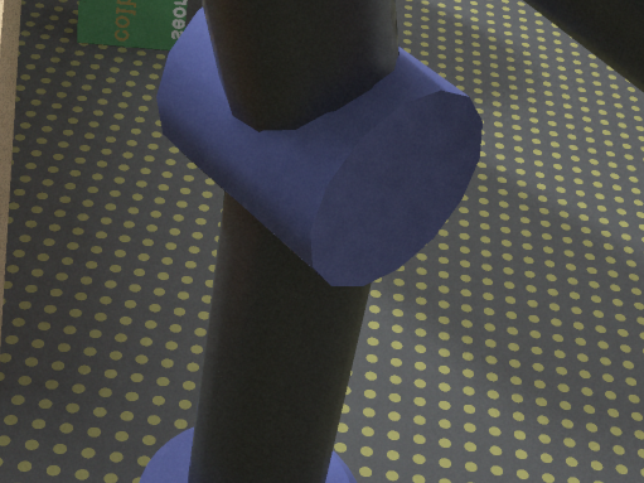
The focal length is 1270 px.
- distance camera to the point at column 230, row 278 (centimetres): 33
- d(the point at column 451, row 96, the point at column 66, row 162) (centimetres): 32
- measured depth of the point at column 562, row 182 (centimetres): 62
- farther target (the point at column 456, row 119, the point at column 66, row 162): point at column 66, row 162
